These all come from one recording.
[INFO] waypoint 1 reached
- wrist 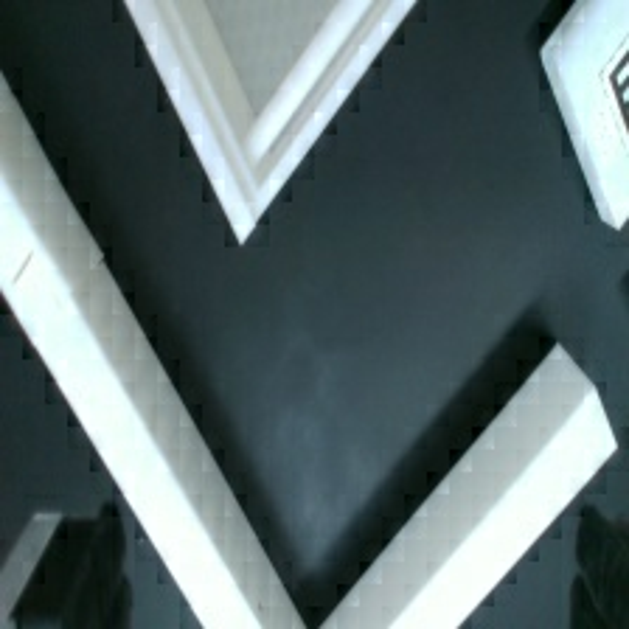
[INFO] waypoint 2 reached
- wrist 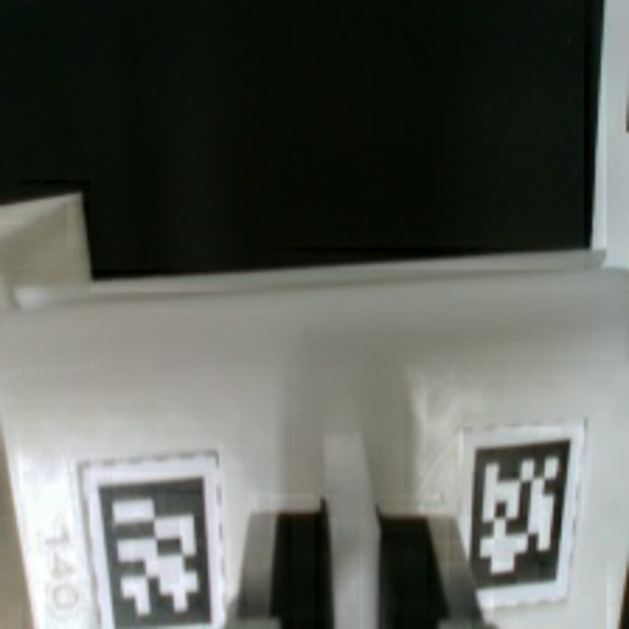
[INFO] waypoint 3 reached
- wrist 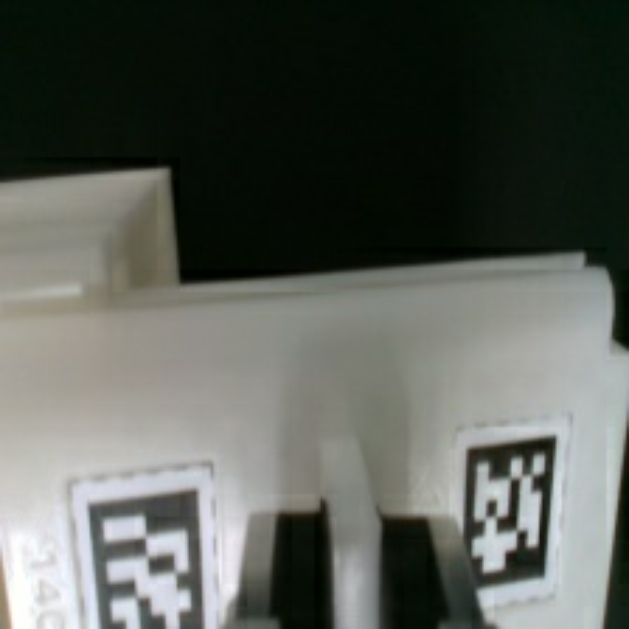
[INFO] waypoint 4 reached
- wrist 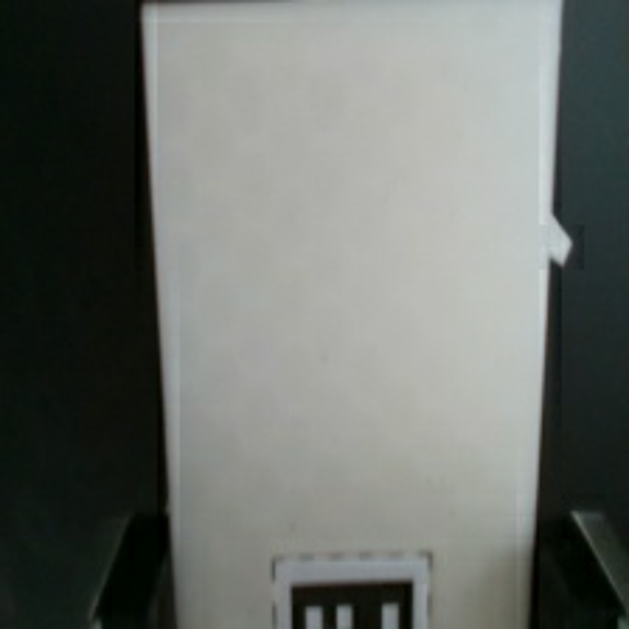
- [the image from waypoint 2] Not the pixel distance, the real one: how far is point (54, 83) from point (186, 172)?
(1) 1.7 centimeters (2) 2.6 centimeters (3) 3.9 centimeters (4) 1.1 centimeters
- 3
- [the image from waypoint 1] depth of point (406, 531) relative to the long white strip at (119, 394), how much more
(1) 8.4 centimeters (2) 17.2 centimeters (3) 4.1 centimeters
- 3
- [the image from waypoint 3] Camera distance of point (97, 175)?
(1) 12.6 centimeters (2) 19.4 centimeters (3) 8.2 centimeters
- 1
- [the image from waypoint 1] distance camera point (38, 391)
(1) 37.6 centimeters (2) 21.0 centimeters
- 2
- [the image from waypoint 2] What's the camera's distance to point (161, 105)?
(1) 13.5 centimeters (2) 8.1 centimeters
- 1
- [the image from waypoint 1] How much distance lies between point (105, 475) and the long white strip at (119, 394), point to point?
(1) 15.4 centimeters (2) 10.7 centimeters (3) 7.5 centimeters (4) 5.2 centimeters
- 4
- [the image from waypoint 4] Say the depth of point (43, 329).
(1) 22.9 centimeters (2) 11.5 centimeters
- 1
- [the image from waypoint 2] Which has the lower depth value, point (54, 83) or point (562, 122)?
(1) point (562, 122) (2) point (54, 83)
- 2
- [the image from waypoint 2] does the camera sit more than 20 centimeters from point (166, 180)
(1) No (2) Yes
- 1
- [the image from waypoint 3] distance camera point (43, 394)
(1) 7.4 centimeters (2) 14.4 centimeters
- 1
